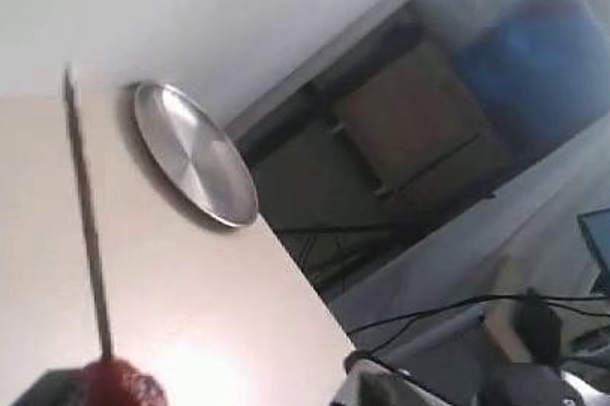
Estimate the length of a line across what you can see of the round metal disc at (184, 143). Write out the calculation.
Actual size ≈ 20.5 cm
Edge pixels: (135, 91), (255, 218)
Size in pixels = √((255 − 135)² + (218 − 91)²) = 175 px
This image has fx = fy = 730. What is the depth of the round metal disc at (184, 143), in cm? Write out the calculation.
Distance from the camera = focal length × actual size / size in pixels = 730 × 20.5 / 175 = 85.5 cm
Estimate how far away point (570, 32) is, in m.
3.427
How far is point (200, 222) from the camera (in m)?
0.785
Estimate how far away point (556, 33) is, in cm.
346.4
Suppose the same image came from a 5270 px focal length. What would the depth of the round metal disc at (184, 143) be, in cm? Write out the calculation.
Distance from the camera = focal length × actual size / size in pixels = 5270 × 20.5 / 175 = 617.3 cm
